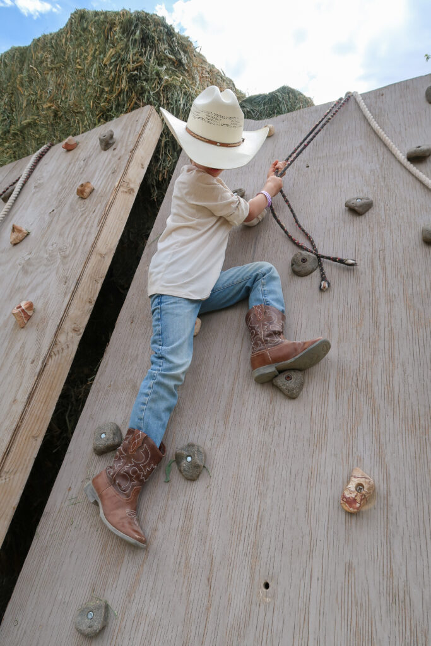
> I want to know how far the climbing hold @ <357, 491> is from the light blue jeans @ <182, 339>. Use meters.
about 0.483 m
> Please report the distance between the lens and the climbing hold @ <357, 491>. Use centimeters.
about 98.9 cm
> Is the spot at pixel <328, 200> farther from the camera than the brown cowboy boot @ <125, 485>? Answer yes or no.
yes
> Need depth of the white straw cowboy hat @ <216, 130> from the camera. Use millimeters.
about 1252 mm
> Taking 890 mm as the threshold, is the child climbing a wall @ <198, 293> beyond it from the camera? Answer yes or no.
yes
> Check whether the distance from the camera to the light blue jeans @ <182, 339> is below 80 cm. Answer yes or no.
no
